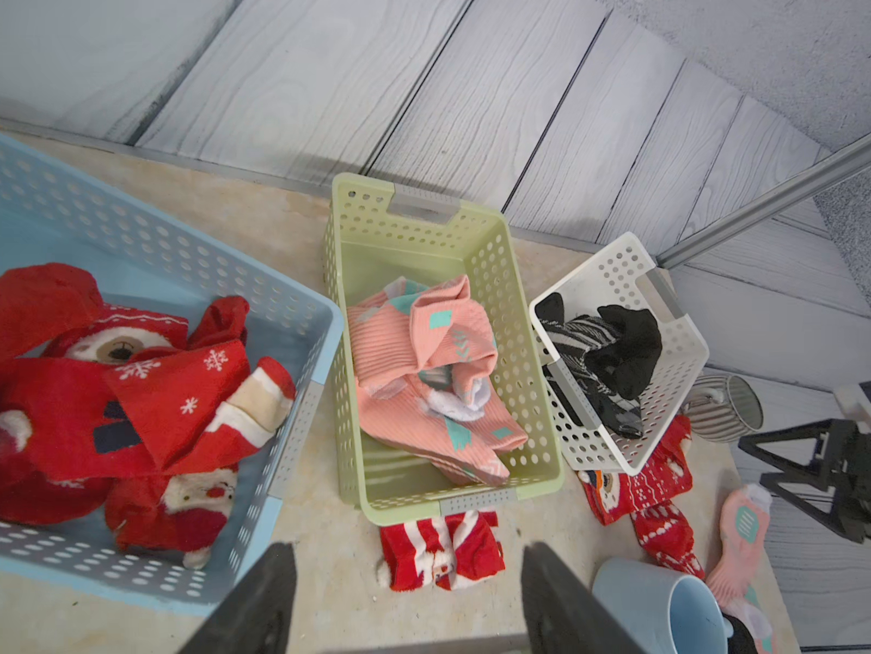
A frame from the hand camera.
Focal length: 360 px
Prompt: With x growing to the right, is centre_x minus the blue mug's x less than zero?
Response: yes

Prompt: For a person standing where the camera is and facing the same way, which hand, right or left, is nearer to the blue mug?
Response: right

